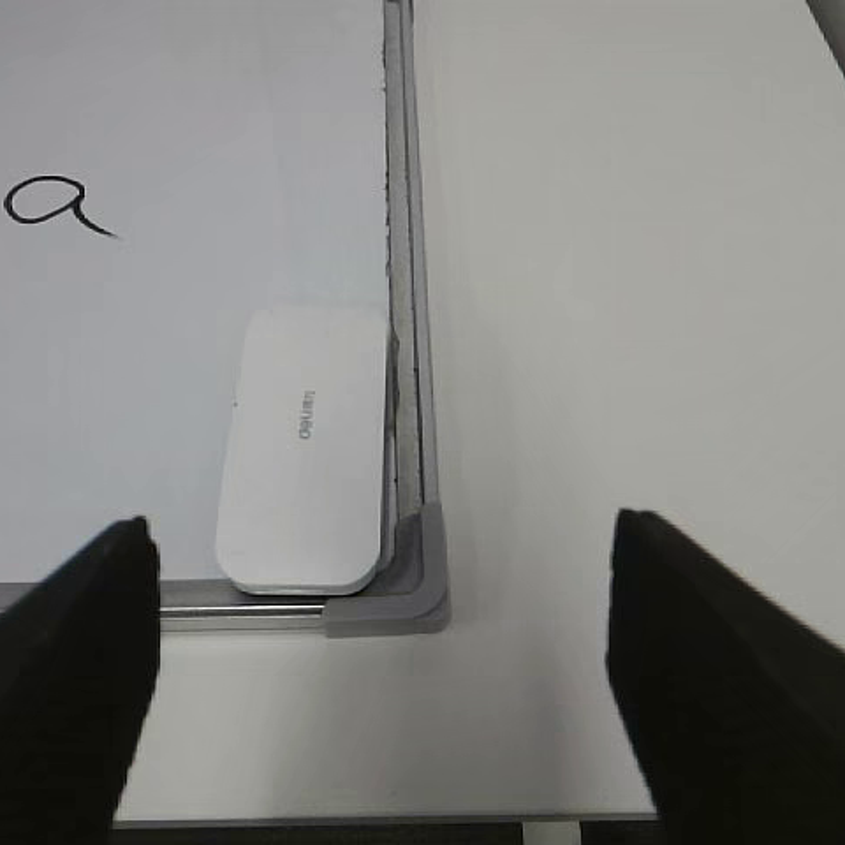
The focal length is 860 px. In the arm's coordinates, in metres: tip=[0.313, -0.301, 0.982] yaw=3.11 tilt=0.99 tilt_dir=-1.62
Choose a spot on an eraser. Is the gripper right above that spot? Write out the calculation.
Eraser: pixel (301, 449)
Going straight down, the gripper lands at: (364, 787)
Offset right in the picture ≈ -0.024 m
Offset up in the picture ≈ 0.118 m
Picture right, in the arm's axes = (cos(yaw), sin(yaw)) = (cos(3.11), sin(3.11)) = (-1.000, 0.032)
Picture up, in the arm's axes = (-sin(yaw), cos(yaw)) = (-0.032, -1.000)
Move = offset right × picture right + offset up × picture up = -0.024 × (-1.000, 0.032) + 0.118 × (-0.032, -1.000) = (0.020, -0.119) m
Goal = tip + move = (0.313, -0.301) + (0.020, -0.119) = (0.333, -0.420) m
Distance to move = √(0.020² + (-0.119)²) = 0.121 m
Lined up (within 0.02 m)? 0.121 ≥ 0.02, so no
